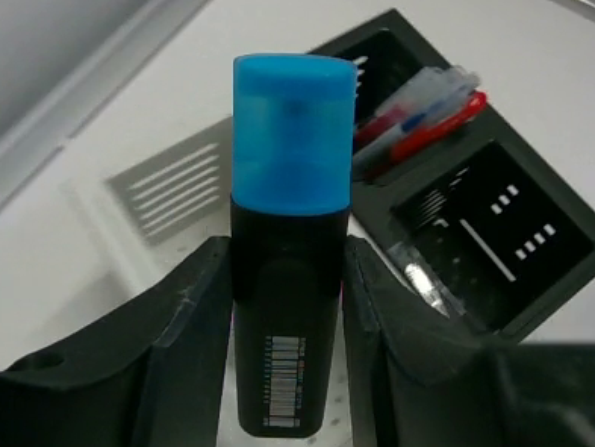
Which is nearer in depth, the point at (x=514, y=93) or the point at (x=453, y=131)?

The point at (x=453, y=131) is closer.

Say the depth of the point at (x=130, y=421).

I'd estimate 7.3 centimetres.

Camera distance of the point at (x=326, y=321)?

Looks like 14.7 centimetres.

